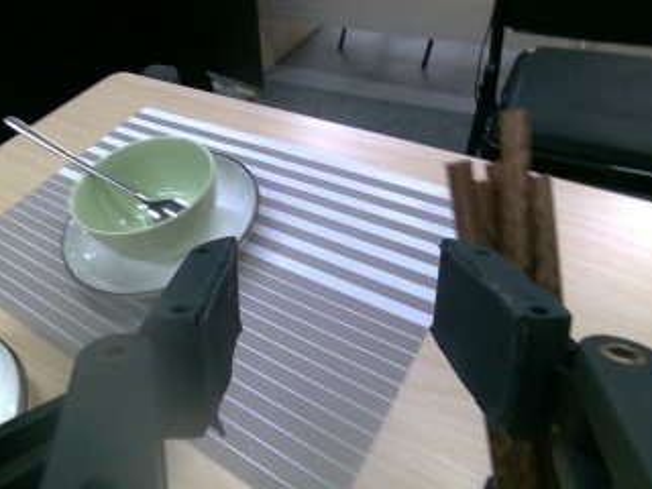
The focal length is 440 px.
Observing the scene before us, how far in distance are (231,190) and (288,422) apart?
0.229m

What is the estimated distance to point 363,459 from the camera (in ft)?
0.898

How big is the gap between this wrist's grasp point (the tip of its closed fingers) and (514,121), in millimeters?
67

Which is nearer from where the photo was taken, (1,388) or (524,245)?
(524,245)

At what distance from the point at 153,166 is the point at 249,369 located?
0.214 metres

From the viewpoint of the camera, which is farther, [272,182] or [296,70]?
[296,70]

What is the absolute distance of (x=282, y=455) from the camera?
27.8 cm

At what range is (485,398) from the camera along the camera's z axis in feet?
0.272

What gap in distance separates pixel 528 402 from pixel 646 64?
112.4 centimetres

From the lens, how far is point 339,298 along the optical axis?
35.2 centimetres

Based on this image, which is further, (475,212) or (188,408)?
(475,212)

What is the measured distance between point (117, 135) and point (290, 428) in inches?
17.01

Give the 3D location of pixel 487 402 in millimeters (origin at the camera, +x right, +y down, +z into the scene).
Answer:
(29, 29, 83)

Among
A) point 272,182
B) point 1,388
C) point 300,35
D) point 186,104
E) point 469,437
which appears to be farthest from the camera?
point 300,35

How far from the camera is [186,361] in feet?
0.233

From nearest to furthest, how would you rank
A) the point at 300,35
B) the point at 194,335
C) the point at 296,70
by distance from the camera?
the point at 194,335
the point at 296,70
the point at 300,35

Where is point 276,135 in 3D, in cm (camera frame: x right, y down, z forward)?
(-5.8, -12.5, 50.6)

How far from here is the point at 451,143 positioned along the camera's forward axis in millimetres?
1519

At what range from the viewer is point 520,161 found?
12.9 centimetres

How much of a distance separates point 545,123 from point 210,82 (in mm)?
1298

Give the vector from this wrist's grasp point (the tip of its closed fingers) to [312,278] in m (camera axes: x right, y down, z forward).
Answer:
(-0.013, 0.022, 0.255)

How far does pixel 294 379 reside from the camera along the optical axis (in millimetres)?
311

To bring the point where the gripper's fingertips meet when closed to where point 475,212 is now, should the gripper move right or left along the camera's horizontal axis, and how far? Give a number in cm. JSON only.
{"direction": "right", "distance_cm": 4.0}

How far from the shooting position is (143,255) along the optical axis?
1.149 feet

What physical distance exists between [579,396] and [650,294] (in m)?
0.332

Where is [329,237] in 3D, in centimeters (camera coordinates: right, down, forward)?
(0.2, -0.6, 39.5)

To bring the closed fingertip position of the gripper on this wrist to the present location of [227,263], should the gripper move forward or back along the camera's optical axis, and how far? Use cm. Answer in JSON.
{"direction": "back", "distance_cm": 2.2}
